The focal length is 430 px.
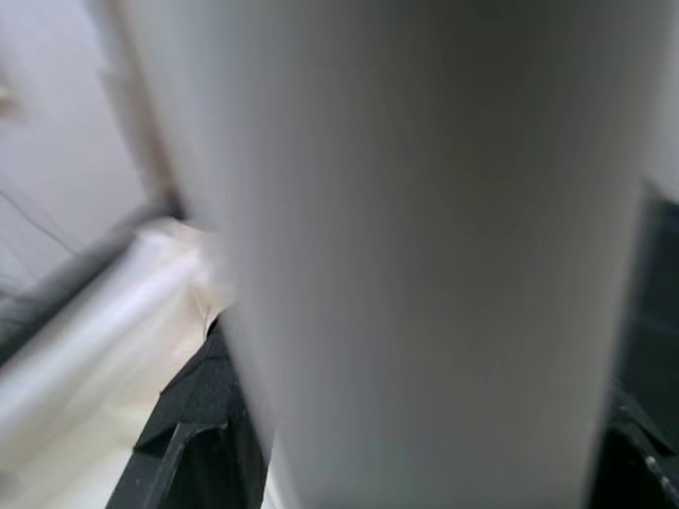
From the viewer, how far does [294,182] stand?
0.05m

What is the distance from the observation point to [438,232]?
0.156ft

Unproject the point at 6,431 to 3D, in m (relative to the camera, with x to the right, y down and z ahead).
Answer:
(-0.238, 0.130, 0.307)

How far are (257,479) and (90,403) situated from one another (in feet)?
1.22

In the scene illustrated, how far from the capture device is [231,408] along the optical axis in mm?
65

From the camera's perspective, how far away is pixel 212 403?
0.07 meters

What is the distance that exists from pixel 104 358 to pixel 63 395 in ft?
0.14

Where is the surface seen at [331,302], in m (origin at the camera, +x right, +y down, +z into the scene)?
(-0.001, 0.007, 0.052)

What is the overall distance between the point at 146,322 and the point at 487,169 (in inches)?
17.58

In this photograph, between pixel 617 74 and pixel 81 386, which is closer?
pixel 617 74

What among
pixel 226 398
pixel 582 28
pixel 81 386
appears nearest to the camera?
pixel 582 28

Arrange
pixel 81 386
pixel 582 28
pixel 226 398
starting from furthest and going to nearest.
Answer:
pixel 81 386 → pixel 226 398 → pixel 582 28

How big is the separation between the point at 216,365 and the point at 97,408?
1.225 ft

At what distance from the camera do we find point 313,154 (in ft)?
0.15

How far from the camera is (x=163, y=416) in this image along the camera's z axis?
0.211ft

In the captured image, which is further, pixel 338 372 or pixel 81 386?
pixel 81 386

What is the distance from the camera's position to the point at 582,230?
0.153 ft

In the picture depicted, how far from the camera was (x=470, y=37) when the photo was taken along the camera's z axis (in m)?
0.04

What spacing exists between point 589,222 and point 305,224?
31 millimetres

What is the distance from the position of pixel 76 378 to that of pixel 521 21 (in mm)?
416

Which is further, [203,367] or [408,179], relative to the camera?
[203,367]

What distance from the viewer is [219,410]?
64 millimetres

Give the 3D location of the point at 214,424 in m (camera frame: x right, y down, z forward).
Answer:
(-0.018, 0.025, 0.062)
